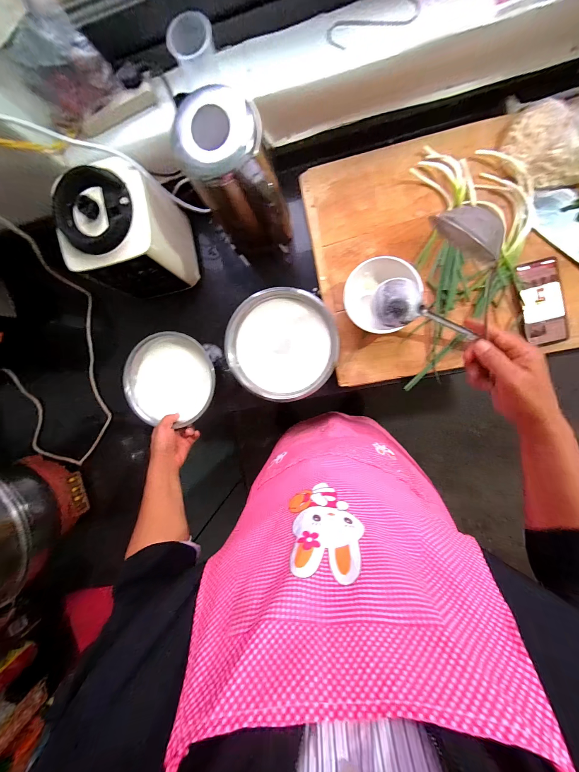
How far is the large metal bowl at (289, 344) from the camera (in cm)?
62.0
